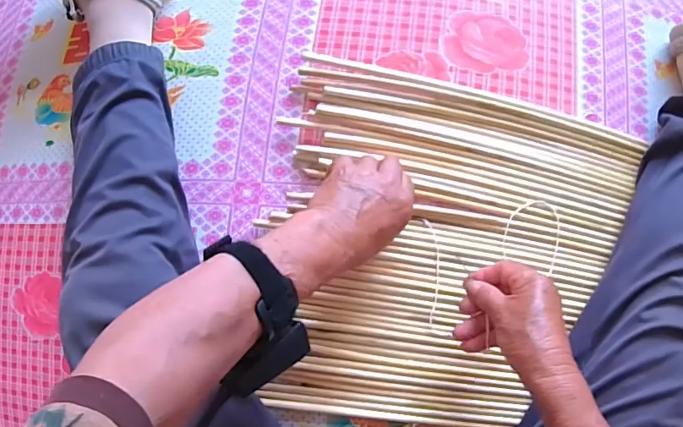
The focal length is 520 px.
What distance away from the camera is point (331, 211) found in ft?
1.336

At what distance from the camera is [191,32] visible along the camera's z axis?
0.552 m

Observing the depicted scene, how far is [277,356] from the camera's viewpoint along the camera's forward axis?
36.1 cm

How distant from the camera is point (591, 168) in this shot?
0.505 m

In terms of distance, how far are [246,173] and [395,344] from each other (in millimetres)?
228

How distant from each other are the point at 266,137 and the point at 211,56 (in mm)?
118

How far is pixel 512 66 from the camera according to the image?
0.533 m

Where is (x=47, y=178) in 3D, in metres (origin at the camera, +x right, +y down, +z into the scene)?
(-0.347, -0.057, 0.544)

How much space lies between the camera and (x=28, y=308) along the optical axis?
1.735 feet

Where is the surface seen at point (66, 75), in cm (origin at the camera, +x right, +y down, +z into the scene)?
(-33.4, -18.0, 55.4)

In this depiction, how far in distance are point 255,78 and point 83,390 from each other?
39.4 cm

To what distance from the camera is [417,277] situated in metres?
0.489

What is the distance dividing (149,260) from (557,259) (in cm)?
38.5

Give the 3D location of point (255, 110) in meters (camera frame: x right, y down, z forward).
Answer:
(-0.091, -0.109, 0.535)

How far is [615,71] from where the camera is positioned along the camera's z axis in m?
0.530

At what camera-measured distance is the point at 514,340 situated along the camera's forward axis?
0.355 metres
